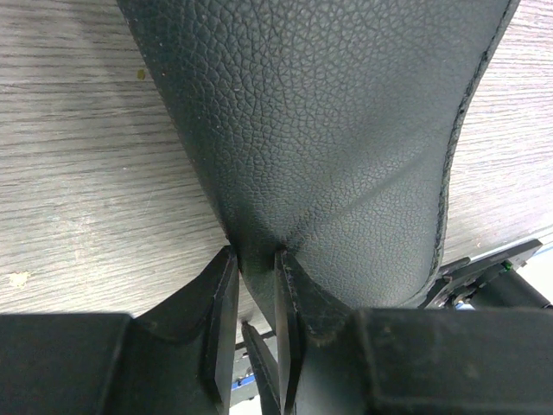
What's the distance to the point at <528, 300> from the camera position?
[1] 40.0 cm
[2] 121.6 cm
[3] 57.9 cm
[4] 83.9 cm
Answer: 1
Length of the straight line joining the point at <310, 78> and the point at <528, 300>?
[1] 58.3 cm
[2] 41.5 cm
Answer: 2
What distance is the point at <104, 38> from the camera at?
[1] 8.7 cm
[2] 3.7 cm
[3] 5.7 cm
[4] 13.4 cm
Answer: 1
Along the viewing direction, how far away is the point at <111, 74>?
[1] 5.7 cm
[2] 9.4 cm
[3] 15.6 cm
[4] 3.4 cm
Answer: 2
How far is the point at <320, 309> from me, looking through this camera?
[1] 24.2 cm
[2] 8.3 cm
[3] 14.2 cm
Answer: 2
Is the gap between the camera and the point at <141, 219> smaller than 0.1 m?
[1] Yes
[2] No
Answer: 2
